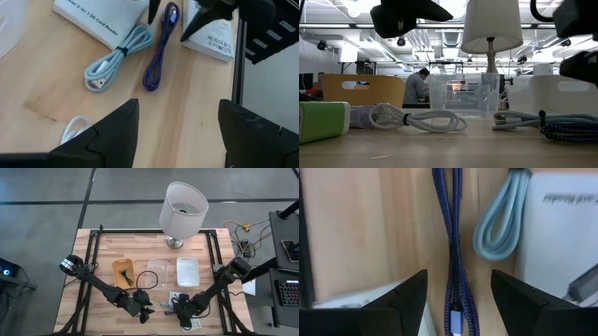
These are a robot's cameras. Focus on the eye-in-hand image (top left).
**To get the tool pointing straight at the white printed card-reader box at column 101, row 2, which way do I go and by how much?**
Left by 3.2in and up by 1.7in

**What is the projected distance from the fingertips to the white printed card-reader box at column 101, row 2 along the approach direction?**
Roughly 7.1in

